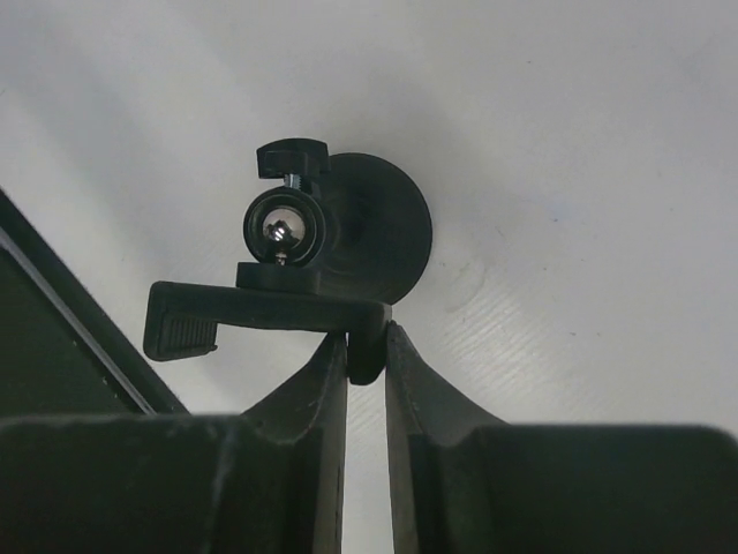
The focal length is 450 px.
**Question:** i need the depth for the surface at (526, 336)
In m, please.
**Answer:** About 0.308 meters.

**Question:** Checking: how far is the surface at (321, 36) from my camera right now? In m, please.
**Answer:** About 0.314 meters.

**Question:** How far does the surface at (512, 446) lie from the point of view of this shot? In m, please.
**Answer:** About 0.033 meters.

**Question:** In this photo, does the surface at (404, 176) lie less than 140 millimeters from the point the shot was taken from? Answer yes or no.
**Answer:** No.

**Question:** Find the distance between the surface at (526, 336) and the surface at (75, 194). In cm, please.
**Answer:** About 36.1 centimeters.

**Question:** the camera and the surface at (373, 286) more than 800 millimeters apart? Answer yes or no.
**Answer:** No.

